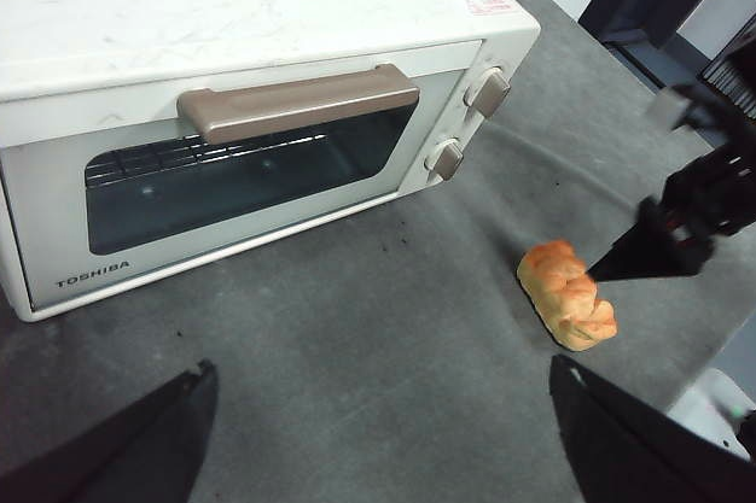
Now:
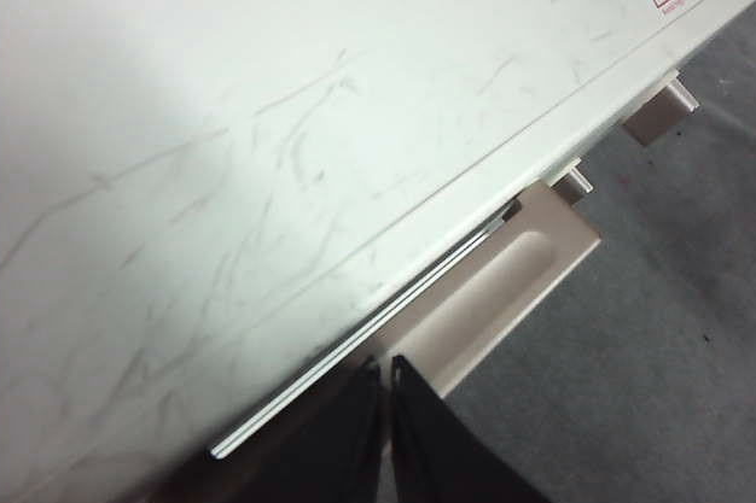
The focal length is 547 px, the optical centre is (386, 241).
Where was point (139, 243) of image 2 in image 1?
[197, 7]
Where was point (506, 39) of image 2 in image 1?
[383, 1]
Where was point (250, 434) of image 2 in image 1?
[229, 91]
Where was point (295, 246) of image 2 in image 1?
[262, 29]
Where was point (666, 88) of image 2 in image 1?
[492, 76]
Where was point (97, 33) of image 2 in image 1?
out of view
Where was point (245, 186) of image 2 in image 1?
[245, 6]
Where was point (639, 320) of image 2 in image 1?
[508, 285]
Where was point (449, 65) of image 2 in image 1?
[351, 0]
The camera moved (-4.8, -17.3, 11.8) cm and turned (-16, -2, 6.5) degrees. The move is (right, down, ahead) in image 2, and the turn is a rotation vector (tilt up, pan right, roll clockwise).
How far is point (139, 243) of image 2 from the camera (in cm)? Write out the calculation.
Same point in image 1: (197, 7)
Lens distortion: small
Corrected for the turn = (197, 7) rotated by (16, 2, -6.5) degrees = (148, -171)
Shift in y = -171 - 243 = -414 px
Pixels from centre = -171 - 241 = -412 px
Depth = (focal length · move down - pixels from centre · move ahead) / shift = (547 · (-17.3) - (-412) · 11.8) / (-414) = (-9463.1 - (-4861.6)) / (-414) = -4601.5 / (-414) = 11.1 cm
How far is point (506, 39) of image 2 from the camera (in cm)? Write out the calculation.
Same point in image 1: (383, 1)
Lens distortion: small
Corrected for the turn = (383, 1) rotated by (16, 2, -6.5) degrees = (361, -211)
Shift in y = -211 - 39 = -250 px
Pixels from centre = -211 - 241 = -452 px
Depth = (focal length · move down - pixels from centre · move ahead) / shift = (547 · (-17.3) - (-452) · 11.8) / (-250) = (-9463.1 - (-5333.6)) / (-250) = -4129.5 / (-250) = 16.5 cm
